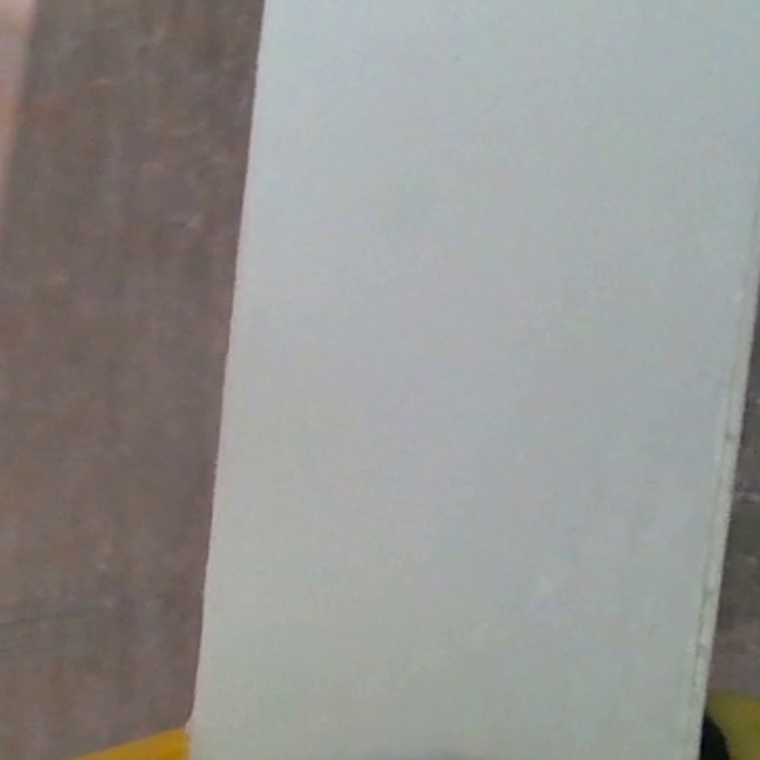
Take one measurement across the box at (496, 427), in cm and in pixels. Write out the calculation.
Real size ≈ 4.1 cm
Edge pixels: (223, 399), (736, 453)
Size in the image = √((736 − 223)² + (453 − 399)²) = 516 px
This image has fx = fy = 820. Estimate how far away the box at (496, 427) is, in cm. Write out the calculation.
Distance from the camera = focal length × real size / size in the image = 820 × 4.1 / 516 = 6.5 cm
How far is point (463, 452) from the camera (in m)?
0.064
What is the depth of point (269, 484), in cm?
6.7
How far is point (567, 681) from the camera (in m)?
0.063
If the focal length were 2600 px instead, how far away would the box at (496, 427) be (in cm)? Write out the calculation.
Distance from the camera = focal length × real size / size in the image = 2600 × 4.1 / 516 = 20.7 cm
